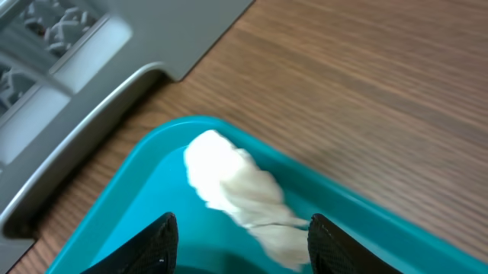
Operator: how far till the fingertips are even with the white tissue
Answer in m. A rough figure will do. Digits only.
Robot: 0.04
Operator: How far is the grey dish rack at pixel (x=88, y=49) beyond where the jaws currently end, along the gripper axis? Answer in m. A rough figure will do. Digits only.
Robot: 0.07
Operator: In the wrist camera's image, what's the vertical gap between the grey dish rack at pixel (x=88, y=49) and the gripper's pointing direction? Answer in m. A rough figure will do.
Robot: up by 0.06
Operator: Check whether the end effector's approach axis comes within 0.02m of the white tissue. True or false?
Robot: True.
Operator: Quick one: lateral offset from the jaws to the grey dish rack at pixel (x=88, y=49)? Answer in m. A rough figure will do.
Robot: left by 0.09
